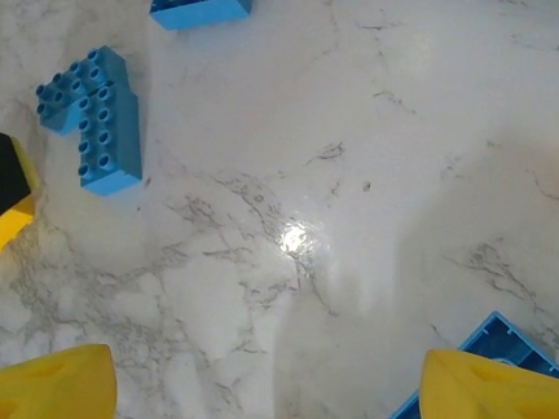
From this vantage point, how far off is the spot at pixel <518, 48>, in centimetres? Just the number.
22.5
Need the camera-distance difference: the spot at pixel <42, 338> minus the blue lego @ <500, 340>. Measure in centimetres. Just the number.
12.4
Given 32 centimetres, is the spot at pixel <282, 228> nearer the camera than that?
Yes
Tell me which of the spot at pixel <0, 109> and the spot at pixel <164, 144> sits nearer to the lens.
spot at pixel <164, 144>
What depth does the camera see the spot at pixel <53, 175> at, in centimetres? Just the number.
34.3
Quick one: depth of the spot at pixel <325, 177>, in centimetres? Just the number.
25.0
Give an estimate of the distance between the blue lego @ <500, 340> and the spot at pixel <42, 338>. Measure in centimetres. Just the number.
25.3
